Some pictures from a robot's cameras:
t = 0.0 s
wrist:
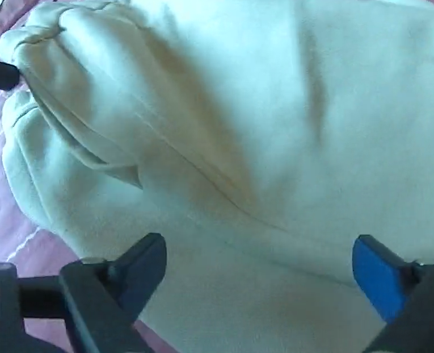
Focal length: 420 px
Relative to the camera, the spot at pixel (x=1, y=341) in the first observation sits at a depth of 2.4 inches.
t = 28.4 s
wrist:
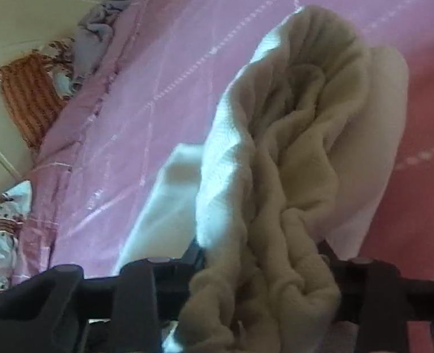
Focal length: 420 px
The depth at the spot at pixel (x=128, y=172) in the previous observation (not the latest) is 8.2 inches.
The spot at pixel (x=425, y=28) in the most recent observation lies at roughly 10.4 inches from the camera.
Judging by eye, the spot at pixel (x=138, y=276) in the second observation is 3.7 inches from the camera.
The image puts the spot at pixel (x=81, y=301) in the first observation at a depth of 3.2 inches.
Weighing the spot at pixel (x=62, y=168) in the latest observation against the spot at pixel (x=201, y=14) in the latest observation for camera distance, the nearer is the spot at pixel (x=201, y=14) in the latest observation.
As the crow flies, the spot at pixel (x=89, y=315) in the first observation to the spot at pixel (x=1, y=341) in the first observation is 0.7 inches.
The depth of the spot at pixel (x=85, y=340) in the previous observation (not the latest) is 2.7 inches.
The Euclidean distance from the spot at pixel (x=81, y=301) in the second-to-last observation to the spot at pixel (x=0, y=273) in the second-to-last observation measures 0.9 inches.
